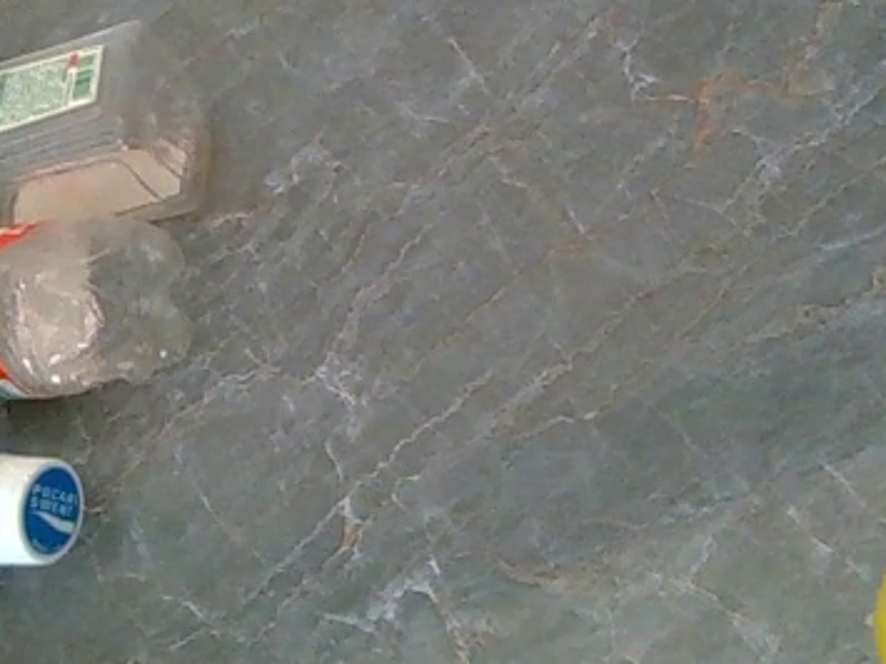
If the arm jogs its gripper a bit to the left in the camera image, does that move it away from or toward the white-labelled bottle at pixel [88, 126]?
toward
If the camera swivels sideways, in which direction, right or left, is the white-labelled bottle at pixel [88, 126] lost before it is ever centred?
right
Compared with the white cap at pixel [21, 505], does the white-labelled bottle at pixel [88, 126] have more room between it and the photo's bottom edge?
yes
